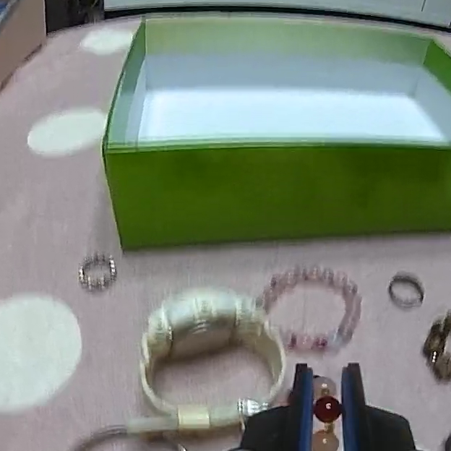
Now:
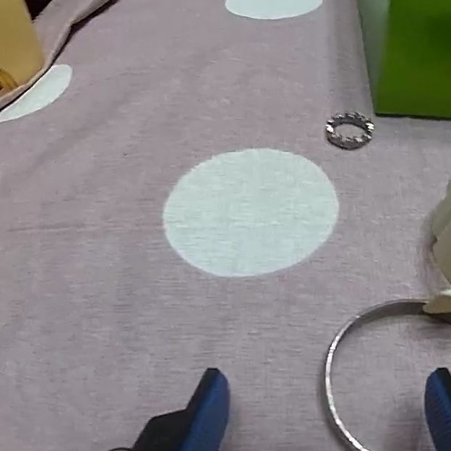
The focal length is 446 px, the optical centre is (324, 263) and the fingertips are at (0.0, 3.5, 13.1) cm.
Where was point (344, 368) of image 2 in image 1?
out of view
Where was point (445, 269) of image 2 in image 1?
[145, 401]
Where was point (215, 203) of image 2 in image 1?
out of view
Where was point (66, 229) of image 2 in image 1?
out of view
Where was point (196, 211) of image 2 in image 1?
out of view
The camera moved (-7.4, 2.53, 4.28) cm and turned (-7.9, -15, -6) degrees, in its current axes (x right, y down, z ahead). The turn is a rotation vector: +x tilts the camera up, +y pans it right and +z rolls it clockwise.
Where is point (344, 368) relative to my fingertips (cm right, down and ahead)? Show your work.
Same point in image 1: out of view, so can't triangulate
Depth by eye ~ 14.3 cm
Right of the camera = (x - centre x) * depth / focal length = (344 - 324) * 14.3 / 446 = 0.6 cm
Down from the camera = (y - centre y) * depth / focal length = (368 - 263) * 14.3 / 446 = 3.4 cm
Offset = (right, down, depth) - fingertips = (0.6, 3.4, 14.3) - (0.0, 3.5, 13.1) = (0.6, -0.1, 1.2) cm
Would the fingertips close on that exact spot? maybe
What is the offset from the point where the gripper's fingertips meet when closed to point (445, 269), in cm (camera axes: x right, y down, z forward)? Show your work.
Same point in image 1: (145, 401)
Lens distortion: too large to triangulate
Depth by eye ~ 14.9 cm
Right of the camera ~ 4.2 cm
Down from the camera ~ 0.2 cm
Offset = (right, down, depth) - fingertips = (4.2, 0.2, 14.9) - (0.0, 3.5, 13.1) = (4.2, -3.3, 1.8) cm
Would the fingertips close on that exact spot? no
